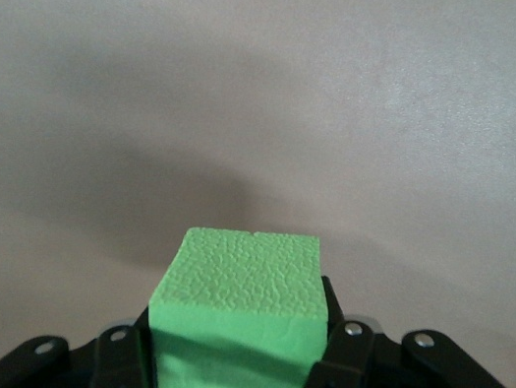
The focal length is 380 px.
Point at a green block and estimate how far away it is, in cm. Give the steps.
Position in the image: (238, 306)
Opposite edges: (149, 308), (326, 308)
Span in pixels = 326 - 149 = 177 px
Actual span: about 5.7 cm
Distance = focal length * actual span / span in pixels = 380 * 5.7 / 177 = 12.2 cm
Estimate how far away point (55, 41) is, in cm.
22.0
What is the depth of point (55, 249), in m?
0.24
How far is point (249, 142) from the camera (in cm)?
22.6
